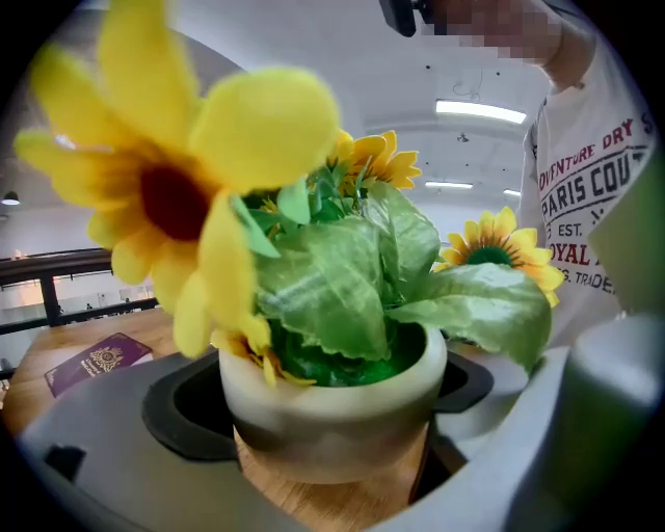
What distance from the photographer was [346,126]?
179.8cm

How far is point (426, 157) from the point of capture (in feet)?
9.587

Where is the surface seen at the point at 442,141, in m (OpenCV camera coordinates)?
(2.353, -2.640, 2.315)

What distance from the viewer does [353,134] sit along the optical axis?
203.5 cm

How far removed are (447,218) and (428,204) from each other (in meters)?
0.752

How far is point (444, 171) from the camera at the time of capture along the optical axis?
3.244m

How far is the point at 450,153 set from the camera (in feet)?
8.373

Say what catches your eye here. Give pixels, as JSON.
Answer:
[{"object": "leaves", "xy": [342, 280]}]

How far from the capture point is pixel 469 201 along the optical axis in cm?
365.0

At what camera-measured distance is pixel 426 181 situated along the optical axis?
12.706 ft

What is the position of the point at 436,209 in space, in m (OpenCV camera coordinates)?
(3.409, -1.866, 4.228)

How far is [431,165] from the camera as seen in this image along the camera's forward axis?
316.4 centimetres

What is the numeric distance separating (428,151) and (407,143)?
55.7cm
